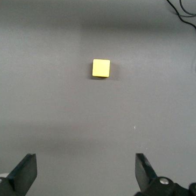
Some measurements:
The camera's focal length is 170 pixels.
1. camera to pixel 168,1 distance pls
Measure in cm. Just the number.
52.6
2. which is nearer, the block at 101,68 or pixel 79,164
block at 101,68
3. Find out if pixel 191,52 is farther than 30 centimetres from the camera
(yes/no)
yes
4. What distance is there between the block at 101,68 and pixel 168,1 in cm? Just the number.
29.7
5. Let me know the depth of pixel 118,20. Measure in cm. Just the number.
53.8
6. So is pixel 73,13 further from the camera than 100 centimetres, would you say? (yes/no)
no
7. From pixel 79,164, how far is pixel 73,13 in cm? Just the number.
51.1
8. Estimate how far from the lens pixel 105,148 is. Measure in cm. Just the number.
58.6
